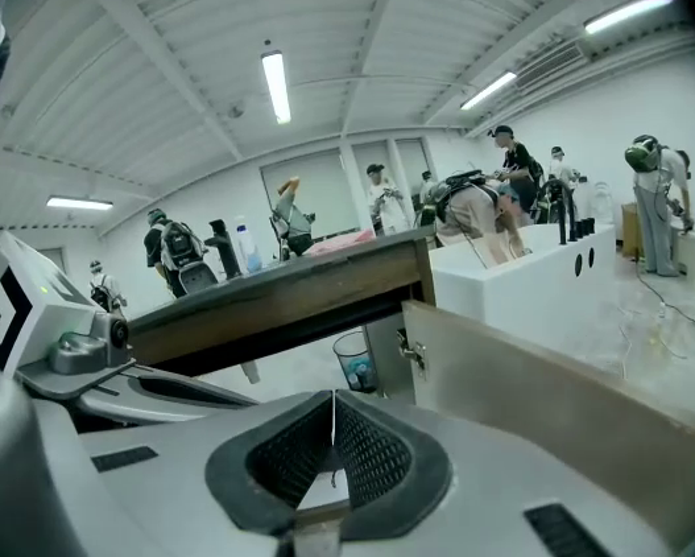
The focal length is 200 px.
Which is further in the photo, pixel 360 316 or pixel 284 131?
pixel 284 131

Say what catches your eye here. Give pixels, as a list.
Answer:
- white beamed ceiling (173, 37)

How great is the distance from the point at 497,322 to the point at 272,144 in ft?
12.951

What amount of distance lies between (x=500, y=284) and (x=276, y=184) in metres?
3.789

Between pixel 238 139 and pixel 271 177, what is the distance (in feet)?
2.960

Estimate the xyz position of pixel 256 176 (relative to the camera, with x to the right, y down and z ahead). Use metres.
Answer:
(-1.614, -1.879, 3.246)

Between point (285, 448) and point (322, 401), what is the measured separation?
3.1cm

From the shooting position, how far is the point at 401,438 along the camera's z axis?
0.199 feet

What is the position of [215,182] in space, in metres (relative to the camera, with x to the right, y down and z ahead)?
(-2.373, -1.798, 3.086)

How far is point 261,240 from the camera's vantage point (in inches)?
133.71

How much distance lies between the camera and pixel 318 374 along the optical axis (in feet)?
4.684

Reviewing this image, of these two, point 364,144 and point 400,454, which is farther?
point 364,144

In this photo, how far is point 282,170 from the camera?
339.5 cm

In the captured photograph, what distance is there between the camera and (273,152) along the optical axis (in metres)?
3.240

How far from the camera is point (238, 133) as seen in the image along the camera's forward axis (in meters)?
2.470

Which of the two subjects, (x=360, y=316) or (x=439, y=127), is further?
(x=439, y=127)

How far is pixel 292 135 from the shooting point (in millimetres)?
3084

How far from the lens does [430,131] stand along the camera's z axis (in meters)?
3.627
